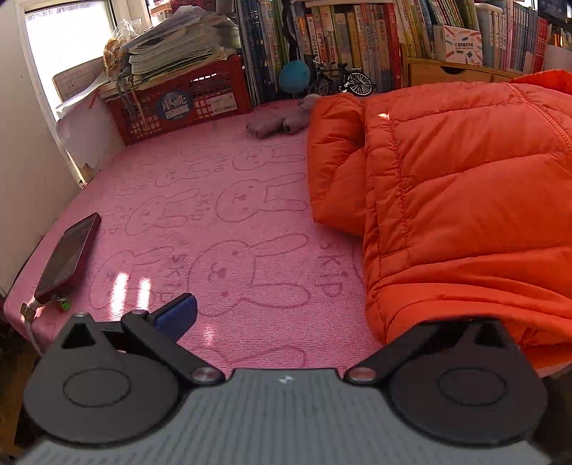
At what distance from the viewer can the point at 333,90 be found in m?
0.52

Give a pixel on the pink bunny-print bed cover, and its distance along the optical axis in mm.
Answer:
[232,222], 256 mm

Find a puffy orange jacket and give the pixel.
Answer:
(465,186)

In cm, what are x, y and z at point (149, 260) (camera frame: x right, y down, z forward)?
(-13.3, 2.8, 23.3)

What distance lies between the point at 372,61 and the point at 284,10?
229 mm

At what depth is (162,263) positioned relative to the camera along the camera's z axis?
0.747ft

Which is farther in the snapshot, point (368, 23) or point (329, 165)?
point (368, 23)

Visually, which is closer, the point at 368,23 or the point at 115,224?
the point at 115,224

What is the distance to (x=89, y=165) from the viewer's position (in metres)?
0.48

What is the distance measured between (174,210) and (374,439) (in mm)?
299

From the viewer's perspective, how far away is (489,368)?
0.05 meters

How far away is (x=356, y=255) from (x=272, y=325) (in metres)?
0.08

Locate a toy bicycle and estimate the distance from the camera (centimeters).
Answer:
[340, 81], 52.8 centimeters

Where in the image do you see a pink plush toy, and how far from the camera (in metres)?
(279,120), 0.397 metres

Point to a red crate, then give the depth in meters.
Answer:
(179, 104), 0.524 meters

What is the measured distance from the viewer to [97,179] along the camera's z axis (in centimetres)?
45.2

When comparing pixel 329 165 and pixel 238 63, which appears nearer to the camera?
pixel 329 165

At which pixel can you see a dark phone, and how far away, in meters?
[68, 258], 0.227 meters

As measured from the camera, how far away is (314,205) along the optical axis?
0.678 ft

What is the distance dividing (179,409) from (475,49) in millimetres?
748

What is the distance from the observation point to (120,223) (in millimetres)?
293

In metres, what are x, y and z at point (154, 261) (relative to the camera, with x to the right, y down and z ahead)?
(-0.126, 0.029, 0.230)

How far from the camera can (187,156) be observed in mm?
408
